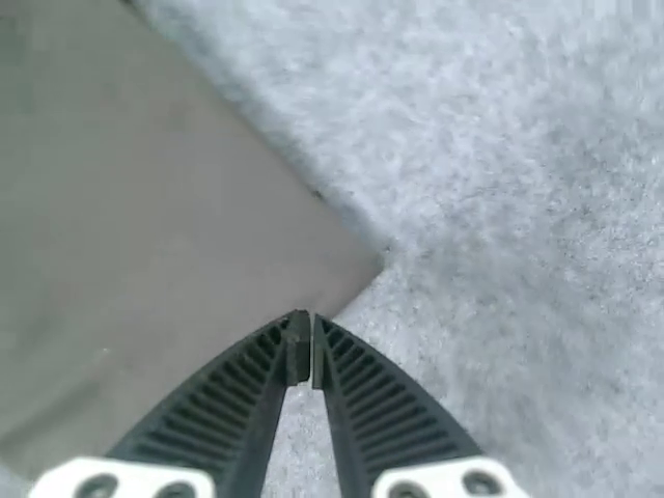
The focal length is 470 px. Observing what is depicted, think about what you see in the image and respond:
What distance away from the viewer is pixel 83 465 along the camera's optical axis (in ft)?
0.240

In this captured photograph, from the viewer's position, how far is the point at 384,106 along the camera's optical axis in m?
0.190

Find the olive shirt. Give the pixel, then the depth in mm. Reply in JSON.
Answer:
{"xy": [134, 259], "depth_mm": 191}

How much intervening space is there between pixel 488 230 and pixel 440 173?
0.110 feet

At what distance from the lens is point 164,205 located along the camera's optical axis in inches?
7.40

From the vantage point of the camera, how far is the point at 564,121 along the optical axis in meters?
0.200

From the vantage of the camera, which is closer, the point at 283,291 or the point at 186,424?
the point at 186,424

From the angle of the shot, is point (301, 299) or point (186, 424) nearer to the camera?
point (186, 424)

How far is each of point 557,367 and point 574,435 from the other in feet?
0.126

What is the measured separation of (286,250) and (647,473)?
22.1 centimetres

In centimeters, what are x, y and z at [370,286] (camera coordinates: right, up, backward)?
(1.3, -1.6, -20.4)

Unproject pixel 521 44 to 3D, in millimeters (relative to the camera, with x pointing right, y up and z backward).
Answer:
(73, 84, -191)

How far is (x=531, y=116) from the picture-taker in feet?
0.648

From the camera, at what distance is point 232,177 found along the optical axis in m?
0.189

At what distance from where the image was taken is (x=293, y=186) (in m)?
0.193

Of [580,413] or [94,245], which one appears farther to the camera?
[580,413]

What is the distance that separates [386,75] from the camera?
18.7cm

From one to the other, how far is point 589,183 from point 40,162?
0.742 feet
